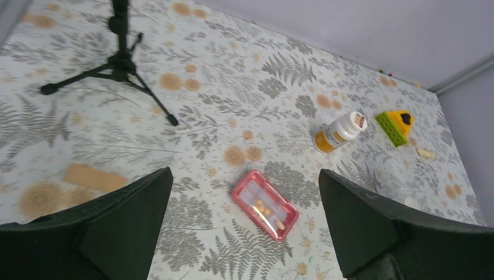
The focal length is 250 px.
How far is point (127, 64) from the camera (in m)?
0.368
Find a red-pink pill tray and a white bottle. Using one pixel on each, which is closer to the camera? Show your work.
Red-pink pill tray: at (271, 211), depth ≈ 42.2 cm
White bottle: at (342, 131), depth ≈ 47.0 cm
Compare the depths: 42.2 < 47.0
Closer: red-pink pill tray
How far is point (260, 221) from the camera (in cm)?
40.1
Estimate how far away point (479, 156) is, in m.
0.742
